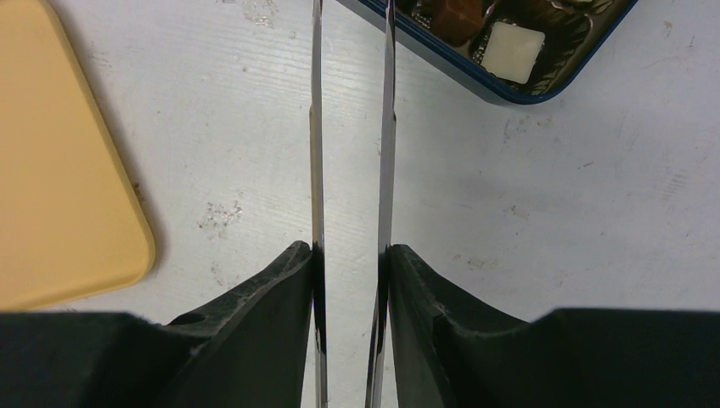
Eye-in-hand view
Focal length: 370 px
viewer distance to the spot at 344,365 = 11 inches.
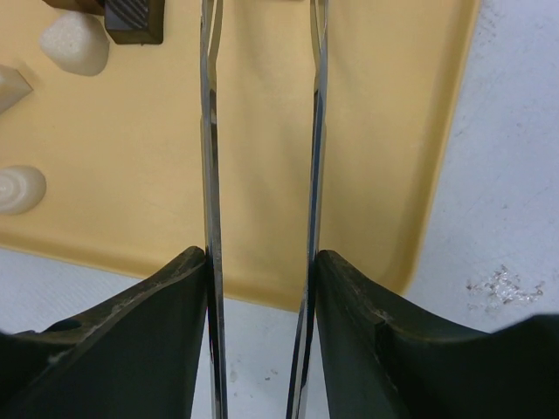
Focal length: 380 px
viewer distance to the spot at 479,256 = 8 inches.
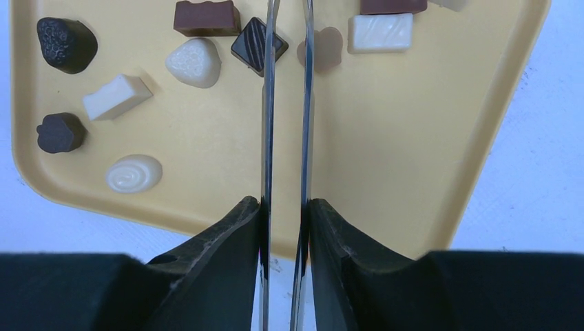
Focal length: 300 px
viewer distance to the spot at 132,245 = 9 inches.
